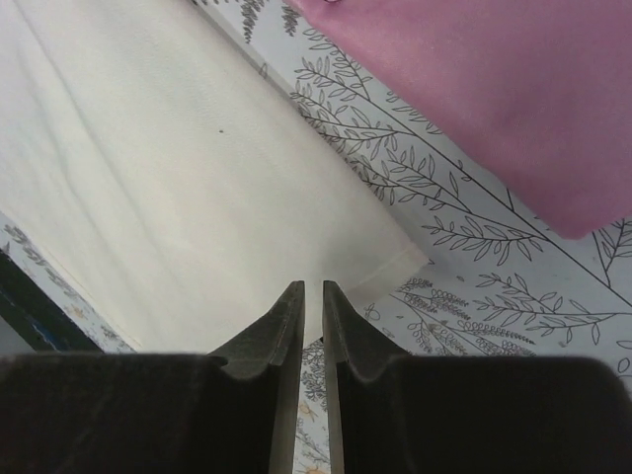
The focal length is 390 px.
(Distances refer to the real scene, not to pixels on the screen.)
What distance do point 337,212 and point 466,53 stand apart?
7.5 cm

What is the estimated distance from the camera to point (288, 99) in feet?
0.49

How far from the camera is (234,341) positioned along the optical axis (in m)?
0.09

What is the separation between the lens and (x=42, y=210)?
277 millimetres

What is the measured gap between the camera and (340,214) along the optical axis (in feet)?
0.53

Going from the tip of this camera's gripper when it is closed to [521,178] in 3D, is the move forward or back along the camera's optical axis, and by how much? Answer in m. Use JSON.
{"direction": "back", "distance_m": 0.038}

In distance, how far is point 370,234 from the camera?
159 millimetres

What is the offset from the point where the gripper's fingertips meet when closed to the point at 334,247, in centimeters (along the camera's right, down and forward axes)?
(0.9, -1.6, 2.1)

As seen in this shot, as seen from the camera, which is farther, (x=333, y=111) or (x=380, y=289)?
(x=380, y=289)

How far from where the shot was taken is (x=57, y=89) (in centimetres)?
20.9

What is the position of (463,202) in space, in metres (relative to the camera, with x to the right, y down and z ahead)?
(0.052, -0.014, 0.138)

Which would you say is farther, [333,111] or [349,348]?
[333,111]

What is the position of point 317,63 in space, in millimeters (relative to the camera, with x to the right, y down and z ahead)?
(0, -64, 139)

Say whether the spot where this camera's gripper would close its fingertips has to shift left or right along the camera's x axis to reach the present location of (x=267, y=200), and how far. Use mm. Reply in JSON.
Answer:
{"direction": "left", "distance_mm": 21}

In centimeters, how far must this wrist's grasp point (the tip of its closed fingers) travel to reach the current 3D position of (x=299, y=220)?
3.7

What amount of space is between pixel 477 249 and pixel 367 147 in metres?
0.06

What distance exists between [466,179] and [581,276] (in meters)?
0.05

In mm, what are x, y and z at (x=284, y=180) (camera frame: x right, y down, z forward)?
(-14, -26, 167)

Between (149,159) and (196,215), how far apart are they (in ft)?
0.12

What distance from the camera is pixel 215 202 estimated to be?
0.19 metres

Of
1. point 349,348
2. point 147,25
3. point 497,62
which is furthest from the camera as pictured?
point 147,25

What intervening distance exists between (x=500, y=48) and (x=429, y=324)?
10.9 cm

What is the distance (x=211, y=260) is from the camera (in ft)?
0.70

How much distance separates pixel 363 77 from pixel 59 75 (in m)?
0.17

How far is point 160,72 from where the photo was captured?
0.17 meters

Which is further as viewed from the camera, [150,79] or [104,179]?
[104,179]

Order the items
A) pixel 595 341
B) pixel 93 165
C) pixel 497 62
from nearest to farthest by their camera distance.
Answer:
pixel 497 62 < pixel 595 341 < pixel 93 165
